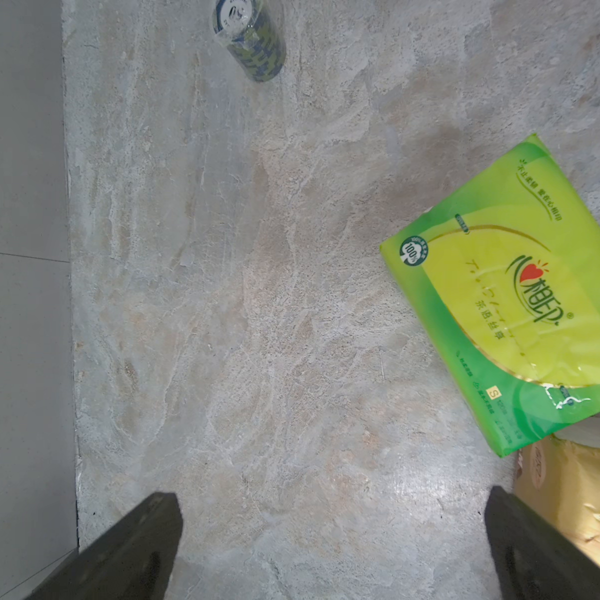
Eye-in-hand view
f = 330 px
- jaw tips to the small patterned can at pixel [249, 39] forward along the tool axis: 227 mm
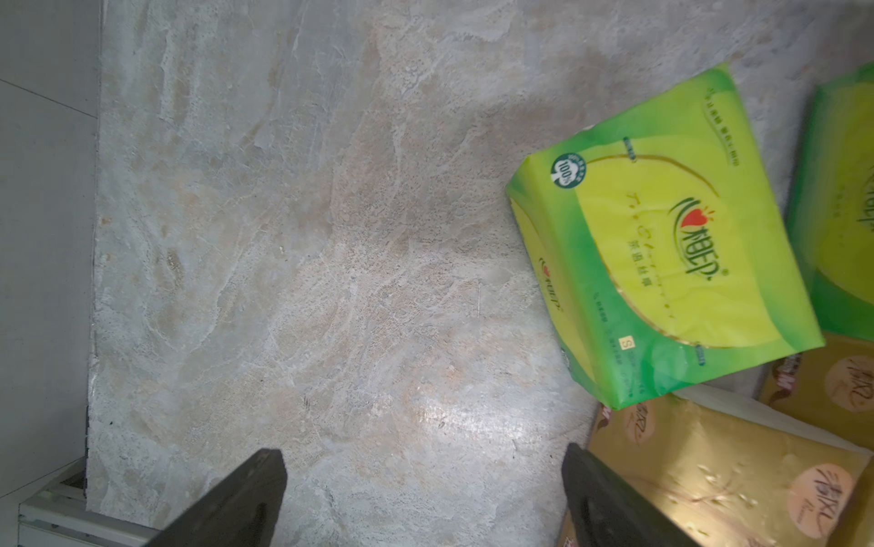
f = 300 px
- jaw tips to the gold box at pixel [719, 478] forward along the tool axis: 24 mm
